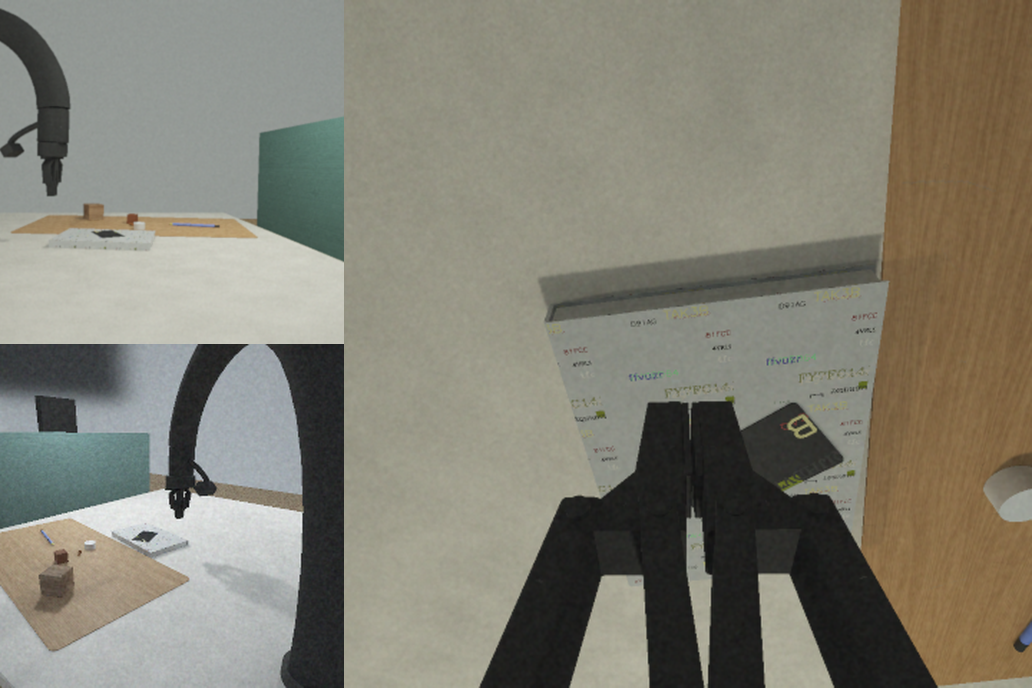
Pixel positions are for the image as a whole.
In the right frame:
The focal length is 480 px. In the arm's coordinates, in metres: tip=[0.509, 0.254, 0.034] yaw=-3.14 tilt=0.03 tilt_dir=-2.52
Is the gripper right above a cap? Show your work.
Cap: at (1019, 494)
Where the gripper would land: (674, 253)
Error right in the image ≈ 0.194 m
Error up in the image ≈ -0.142 m
Image right, in the arm's axes = (cos(yaw), sin(yaw)) = (cos(-3.14), sin(-3.14)) = (-1.000, -0.002)
Image up, in the arm's axes = (-sin(yaw), cos(yaw)) = (0.002, -1.000)
Move = error right · image right + error up · image up = 0.194 · (-1.000, -0.002) + (-0.142) · (0.002, -1.000) = (-0.194, 0.142) m
Target = tip + move = (0.509, 0.254) + (-0.194, 0.142) = (0.315, 0.396) m
Distance to move = √((-0.194)² + 0.142²) = 0.240 m
Lined up (within 0.02 m)? 0.240 ≥ 0.02, so no
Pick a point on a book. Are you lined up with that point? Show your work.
Book: at (725, 359)
Where the gripper would land: (674, 253)
Error right in the image ≈ 0.022 m
Error up in the image ≈ -0.044 m
Image right, in the arm's axes = (cos(yaw), sin(yaw)) = (cos(-3.14), sin(-3.14)) = (-1.000, -0.002)
Image up, in the arm's axes = (-sin(yaw), cos(yaw)) = (0.002, -1.000)
Move = error right · image right + error up · image up = 0.022 · (-1.000, -0.002) + (-0.044) · (0.002, -1.000) = (-0.022, 0.044) m
Target = tip + move = (0.509, 0.254) + (-0.022, 0.044) = (0.487, 0.298) m
Distance to move = √((-0.022)² + 0.044²) = 0.049 m
Lined up (within 0.02 m)? 0.049 ≥ 0.02, so no
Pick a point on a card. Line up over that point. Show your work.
Card: at (789, 447)
Where the gripper would land: (674, 253)
Error right in the image ≈ 0.058 m
Error up in the image ≈ -0.102 m
Image right, in the arm's axes = (cos(yaw), sin(yaw)) = (cos(-3.14), sin(-3.14)) = (-1.000, -0.002)
Image up, in the arm's axes = (-sin(yaw), cos(yaw)) = (0.002, -1.000)
Move = error right · image right + error up · image up = 0.058 · (-1.000, -0.002) + (-0.102) · (0.002, -1.000) = (-0.058, 0.102) m
Target = tip + move = (0.509, 0.254) + (-0.058, 0.102) = (0.451, 0.356) m
Distance to move = √((-0.058)² + 0.102²) = 0.117 m
Lined up already (within 0.02 m)? 0.117 ≥ 0.02, so no
